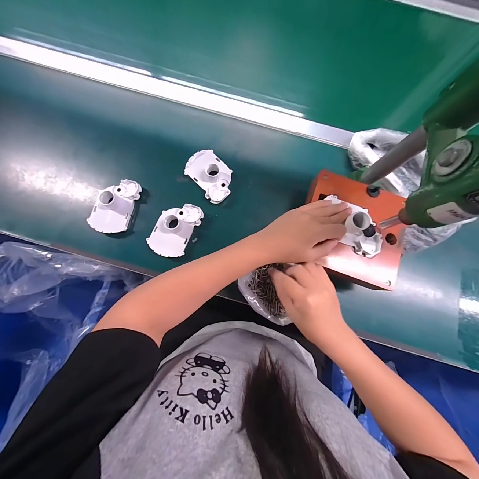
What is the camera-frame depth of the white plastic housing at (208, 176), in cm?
38.5
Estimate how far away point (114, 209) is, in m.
0.356
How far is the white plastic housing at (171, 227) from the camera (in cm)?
36.4
